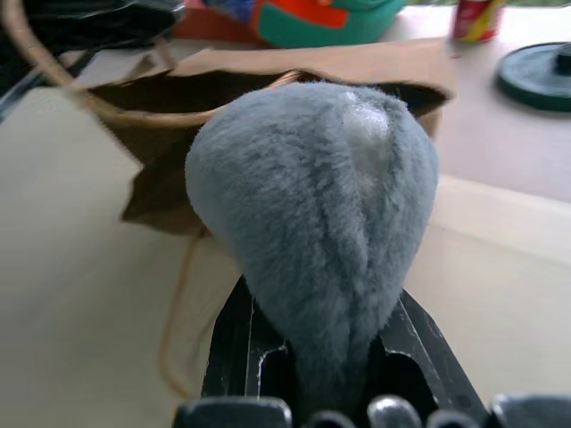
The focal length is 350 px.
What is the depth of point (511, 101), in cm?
32.5
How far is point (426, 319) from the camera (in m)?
0.062
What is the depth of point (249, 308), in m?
0.064
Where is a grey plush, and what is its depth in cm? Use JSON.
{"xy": [312, 224], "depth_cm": 5.6}
